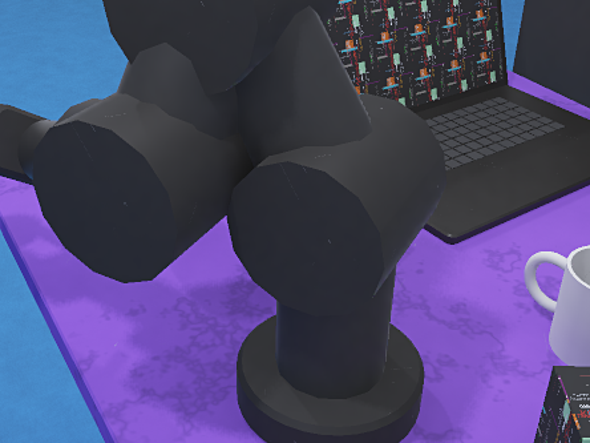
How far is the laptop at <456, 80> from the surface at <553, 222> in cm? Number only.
30.5
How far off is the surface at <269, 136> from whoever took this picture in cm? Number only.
48.8
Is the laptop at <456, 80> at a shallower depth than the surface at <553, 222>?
no
